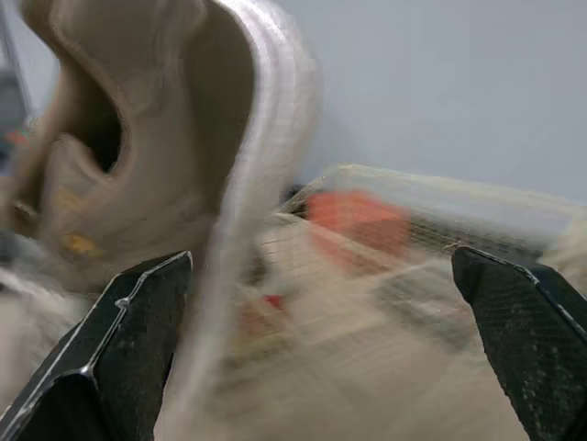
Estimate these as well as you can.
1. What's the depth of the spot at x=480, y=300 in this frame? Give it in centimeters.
9.0 cm
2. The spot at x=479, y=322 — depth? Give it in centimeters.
9.1 cm
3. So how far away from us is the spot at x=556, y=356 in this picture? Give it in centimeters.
6.3 cm
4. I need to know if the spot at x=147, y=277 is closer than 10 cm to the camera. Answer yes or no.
yes
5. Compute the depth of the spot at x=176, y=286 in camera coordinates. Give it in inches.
3.5 in
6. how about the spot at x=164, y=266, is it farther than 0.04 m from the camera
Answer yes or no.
yes
